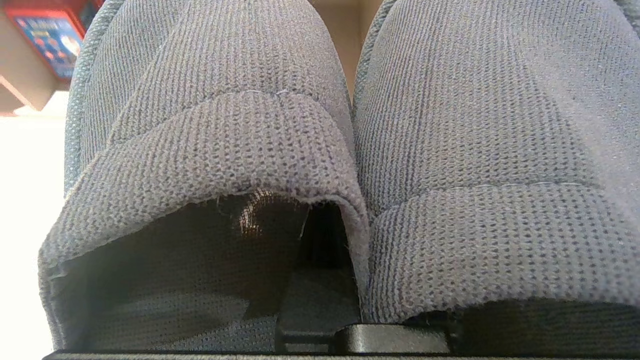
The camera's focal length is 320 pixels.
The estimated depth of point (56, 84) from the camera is 0.78 m.
